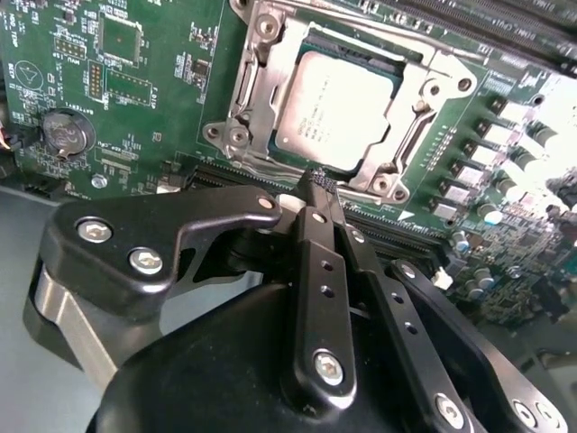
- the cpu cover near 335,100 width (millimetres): 43
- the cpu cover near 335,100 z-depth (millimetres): 144
